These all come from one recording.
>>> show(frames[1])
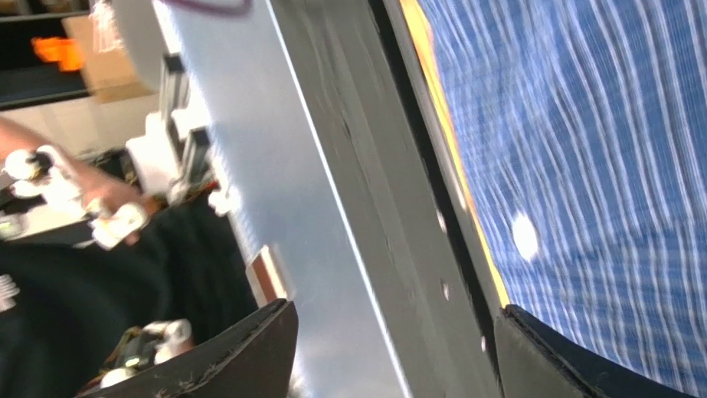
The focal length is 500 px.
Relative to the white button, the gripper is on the left.
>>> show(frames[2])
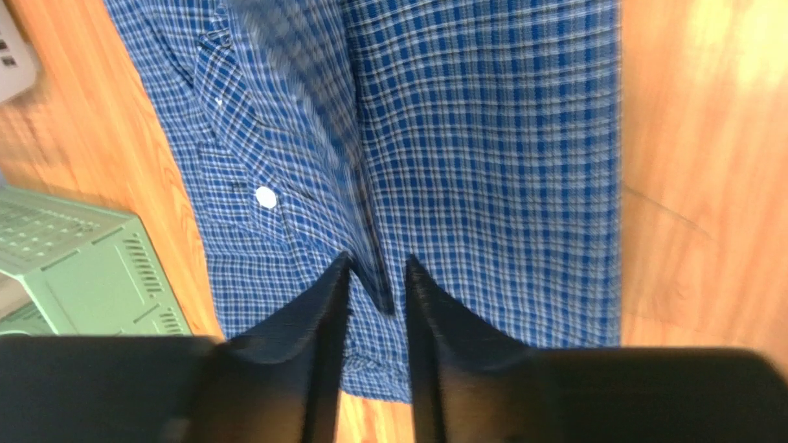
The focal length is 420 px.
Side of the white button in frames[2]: left.
